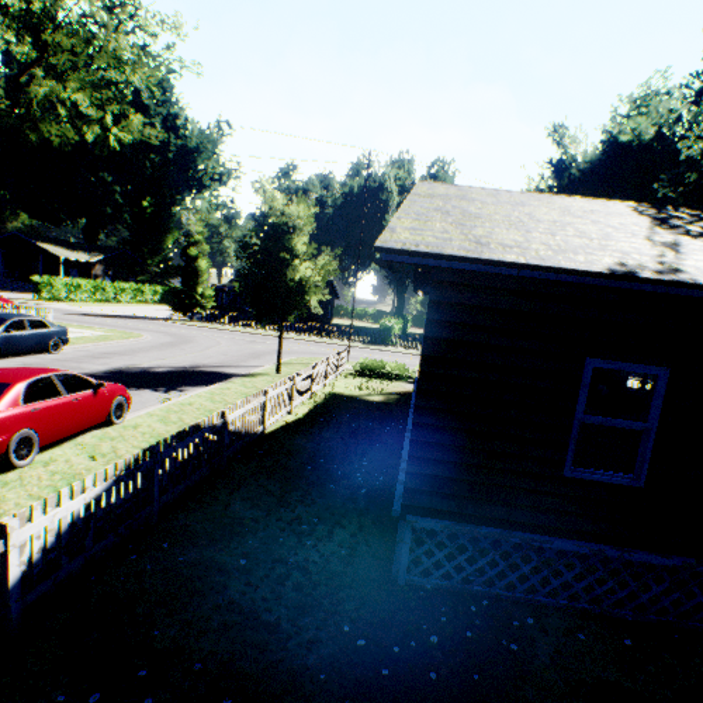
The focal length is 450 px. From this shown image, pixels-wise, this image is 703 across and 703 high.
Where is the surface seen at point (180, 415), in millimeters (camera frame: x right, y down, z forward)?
(-4766, 1839, 13045)

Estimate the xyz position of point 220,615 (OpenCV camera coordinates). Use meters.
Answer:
(-1.57, 3.19, 5.39)

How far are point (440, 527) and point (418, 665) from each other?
1.66 metres

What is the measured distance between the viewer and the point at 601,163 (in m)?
65.6

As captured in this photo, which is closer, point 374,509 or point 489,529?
point 489,529

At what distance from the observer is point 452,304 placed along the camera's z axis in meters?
5.74

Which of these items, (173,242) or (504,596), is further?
(173,242)

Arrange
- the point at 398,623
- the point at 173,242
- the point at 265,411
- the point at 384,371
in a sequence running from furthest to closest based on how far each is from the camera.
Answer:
the point at 173,242 > the point at 384,371 > the point at 265,411 > the point at 398,623

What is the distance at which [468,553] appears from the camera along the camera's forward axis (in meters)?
6.09

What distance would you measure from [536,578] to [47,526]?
20.4 ft

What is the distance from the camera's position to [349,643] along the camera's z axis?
5.06 metres

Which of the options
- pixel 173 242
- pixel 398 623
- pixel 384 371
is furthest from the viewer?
pixel 173 242

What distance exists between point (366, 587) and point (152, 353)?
2025cm

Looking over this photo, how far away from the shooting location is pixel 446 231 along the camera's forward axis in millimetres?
5442

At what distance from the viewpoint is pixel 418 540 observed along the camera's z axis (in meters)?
7.46

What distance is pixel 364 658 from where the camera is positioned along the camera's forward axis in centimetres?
484

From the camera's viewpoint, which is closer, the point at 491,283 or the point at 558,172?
the point at 491,283

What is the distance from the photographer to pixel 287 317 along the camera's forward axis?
801 inches

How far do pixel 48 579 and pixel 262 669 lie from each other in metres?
2.78

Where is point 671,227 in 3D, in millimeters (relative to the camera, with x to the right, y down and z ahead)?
(5292, -2049, 7149)

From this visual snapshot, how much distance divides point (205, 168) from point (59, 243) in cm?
2409

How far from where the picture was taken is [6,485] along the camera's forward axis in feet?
26.4

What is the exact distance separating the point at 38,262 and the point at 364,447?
64.6 metres
